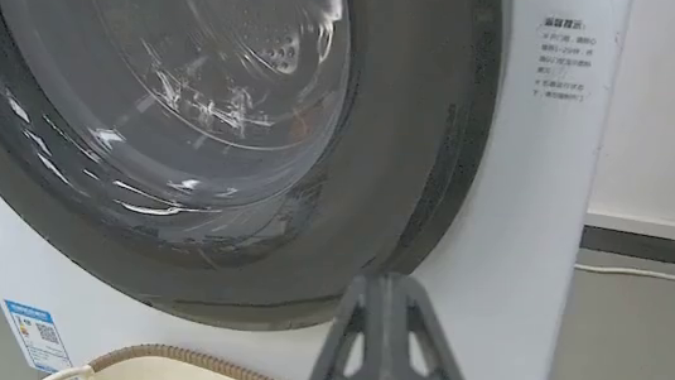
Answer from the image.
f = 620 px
**Question:** Who's closer to the camera, the surface at (x=435, y=136) or the surface at (x=251, y=120)?
(a) the surface at (x=435, y=136) (b) the surface at (x=251, y=120)
**Answer:** a

**Question:** Tell me which of the surface at (x=416, y=62) and the surface at (x=14, y=290) sits nearer to the lens.
(a) the surface at (x=14, y=290) (b) the surface at (x=416, y=62)
**Answer:** b

**Question:** Say whether the surface at (x=124, y=139) is located less than 17 inches from the camera that shot this.
(a) Yes (b) No
**Answer:** b

**Question:** Out of the surface at (x=164, y=273) and the surface at (x=569, y=374), which one is the farther away?
(a) the surface at (x=164, y=273) (b) the surface at (x=569, y=374)
**Answer:** b

**Question:** Straight-line distance, the surface at (x=164, y=273) to the surface at (x=124, y=139)?
(a) 4.9 inches (b) 6.9 inches
**Answer:** a

